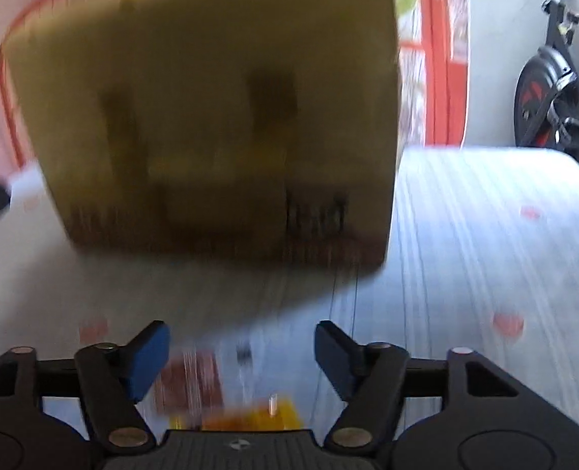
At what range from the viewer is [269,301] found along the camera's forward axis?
0.268 metres

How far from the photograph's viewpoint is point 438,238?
0.309 metres

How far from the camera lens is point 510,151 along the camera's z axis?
0.458 m

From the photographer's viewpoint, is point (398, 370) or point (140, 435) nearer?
point (140, 435)

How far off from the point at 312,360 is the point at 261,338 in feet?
0.125

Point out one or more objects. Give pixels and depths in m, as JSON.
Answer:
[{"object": "blurred orange packet", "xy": [242, 414], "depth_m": 0.190}]

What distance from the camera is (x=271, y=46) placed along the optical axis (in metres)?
0.196

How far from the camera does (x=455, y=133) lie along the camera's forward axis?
693mm

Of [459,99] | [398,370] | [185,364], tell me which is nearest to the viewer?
[398,370]

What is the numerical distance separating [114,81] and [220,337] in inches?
7.43

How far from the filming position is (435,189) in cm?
37.9

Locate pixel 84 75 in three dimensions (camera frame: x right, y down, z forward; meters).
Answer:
(-0.141, -0.114, 0.221)

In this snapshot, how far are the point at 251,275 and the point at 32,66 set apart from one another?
241 millimetres

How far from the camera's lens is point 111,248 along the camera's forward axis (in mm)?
321

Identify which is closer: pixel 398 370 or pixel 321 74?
pixel 398 370

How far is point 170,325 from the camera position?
0.832 feet

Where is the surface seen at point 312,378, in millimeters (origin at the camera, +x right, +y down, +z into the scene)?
(15, 84, 213)

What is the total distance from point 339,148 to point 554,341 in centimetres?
19.7
